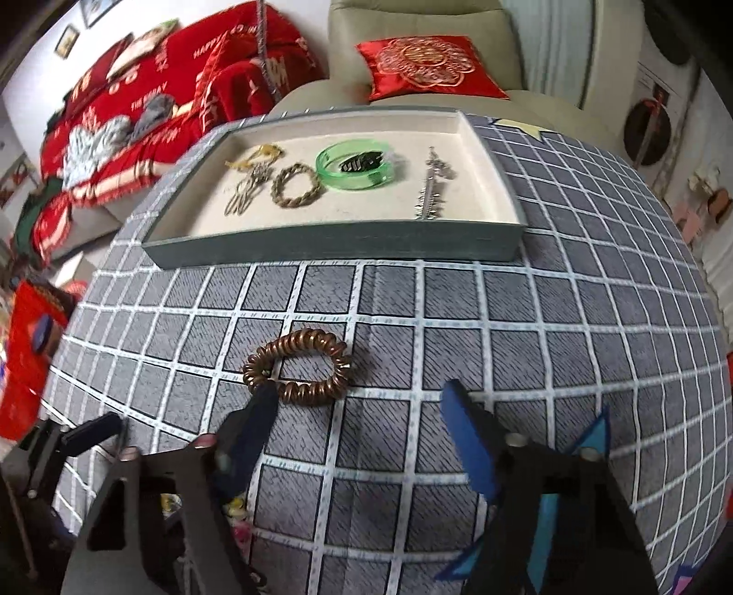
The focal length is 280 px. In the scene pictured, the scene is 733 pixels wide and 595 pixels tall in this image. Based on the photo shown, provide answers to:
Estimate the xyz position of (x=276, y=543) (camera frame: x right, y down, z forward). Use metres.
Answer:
(-0.042, 0.118, 0.104)

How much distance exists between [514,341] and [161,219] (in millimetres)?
293

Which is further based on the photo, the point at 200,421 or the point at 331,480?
the point at 200,421

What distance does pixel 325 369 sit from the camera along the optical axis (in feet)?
0.49

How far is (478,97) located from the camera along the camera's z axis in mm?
553

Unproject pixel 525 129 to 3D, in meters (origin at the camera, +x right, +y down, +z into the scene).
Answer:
(0.243, -0.267, 0.291)

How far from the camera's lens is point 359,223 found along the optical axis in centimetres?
15.6

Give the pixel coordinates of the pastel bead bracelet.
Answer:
(241, 520)

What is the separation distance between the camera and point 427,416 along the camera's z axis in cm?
13.2

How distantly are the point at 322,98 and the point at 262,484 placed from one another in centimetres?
76.3

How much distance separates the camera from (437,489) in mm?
113

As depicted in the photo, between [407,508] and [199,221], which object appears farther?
[199,221]

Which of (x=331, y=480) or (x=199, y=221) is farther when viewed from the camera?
(x=199, y=221)

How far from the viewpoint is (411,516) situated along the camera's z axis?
0.11 meters

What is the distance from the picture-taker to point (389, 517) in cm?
10.8

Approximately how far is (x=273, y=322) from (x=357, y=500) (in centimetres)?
11.3

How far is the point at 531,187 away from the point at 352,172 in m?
0.17

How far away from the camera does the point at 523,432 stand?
4.73 inches
